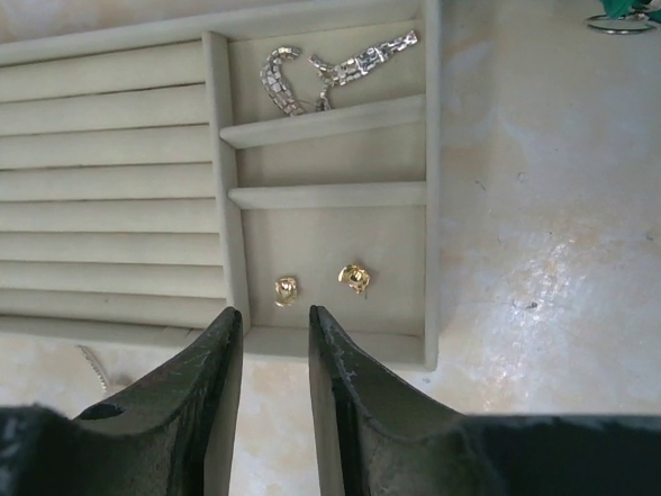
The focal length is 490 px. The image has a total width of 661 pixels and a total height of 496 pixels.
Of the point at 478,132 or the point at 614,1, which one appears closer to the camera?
the point at 614,1

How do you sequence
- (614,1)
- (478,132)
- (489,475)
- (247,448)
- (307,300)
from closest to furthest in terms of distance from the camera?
1. (489,475)
2. (614,1)
3. (478,132)
4. (307,300)
5. (247,448)

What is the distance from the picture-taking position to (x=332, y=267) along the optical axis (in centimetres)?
21.1

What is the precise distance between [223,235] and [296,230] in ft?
0.105

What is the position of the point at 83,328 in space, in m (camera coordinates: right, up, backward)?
(-0.120, -0.039, -0.225)

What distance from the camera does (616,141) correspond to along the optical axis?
0.179 meters

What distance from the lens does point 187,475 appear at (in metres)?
0.064

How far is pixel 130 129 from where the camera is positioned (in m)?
0.199

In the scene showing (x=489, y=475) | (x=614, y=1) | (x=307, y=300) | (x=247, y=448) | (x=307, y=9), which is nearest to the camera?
(x=489, y=475)

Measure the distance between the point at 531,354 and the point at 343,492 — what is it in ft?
0.511

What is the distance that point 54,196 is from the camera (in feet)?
0.700

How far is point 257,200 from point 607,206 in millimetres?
130

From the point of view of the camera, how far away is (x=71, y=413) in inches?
10.54

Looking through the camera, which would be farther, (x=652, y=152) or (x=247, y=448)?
(x=247, y=448)

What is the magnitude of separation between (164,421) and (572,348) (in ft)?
0.596

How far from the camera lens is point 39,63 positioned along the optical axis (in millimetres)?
199

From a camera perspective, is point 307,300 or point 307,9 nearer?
point 307,9

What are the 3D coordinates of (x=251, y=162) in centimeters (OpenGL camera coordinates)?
(-3.4, 3.6, -20.4)

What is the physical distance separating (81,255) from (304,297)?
10.6cm

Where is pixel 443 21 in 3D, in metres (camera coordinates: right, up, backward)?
(0.040, 0.082, -0.179)

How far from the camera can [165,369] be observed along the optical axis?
92 mm

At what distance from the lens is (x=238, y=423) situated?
244mm

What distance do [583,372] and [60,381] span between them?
0.264 metres
